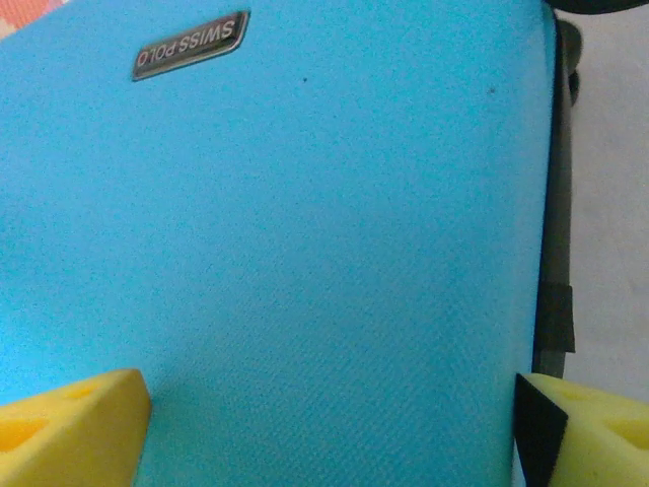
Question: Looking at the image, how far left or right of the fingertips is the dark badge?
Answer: The side-to-side move that centers the gripper on the dark badge is 5.3 cm to the left.

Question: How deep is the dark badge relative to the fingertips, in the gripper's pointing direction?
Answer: In the gripper's forward direction, the gap from the tips to the dark badge measures 10.7 cm.

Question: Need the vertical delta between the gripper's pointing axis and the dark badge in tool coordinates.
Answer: The vertical component of the dark badge's offset from the gripper axis, in the wrist image, is 7.4 cm up.

